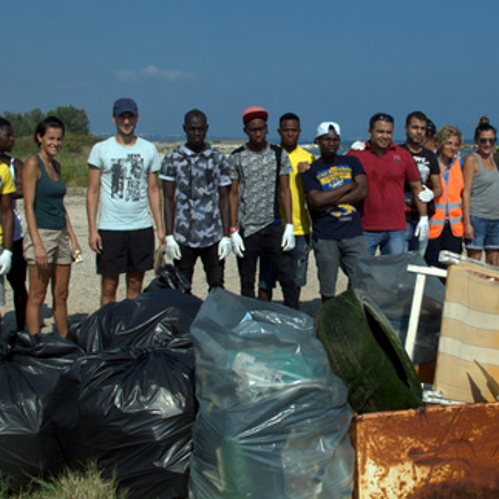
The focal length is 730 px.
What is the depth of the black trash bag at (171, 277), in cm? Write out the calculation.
Edge pixels: (146, 288), (191, 293)
True size ≈ 29.7 cm
Size in pixels = √((191 − 146)² + (293 − 288)²) = 45 px
Distance from the camera = focal length × true size ÷ size in pixels = 730 × 29.7 ÷ 45 = 481.8 cm
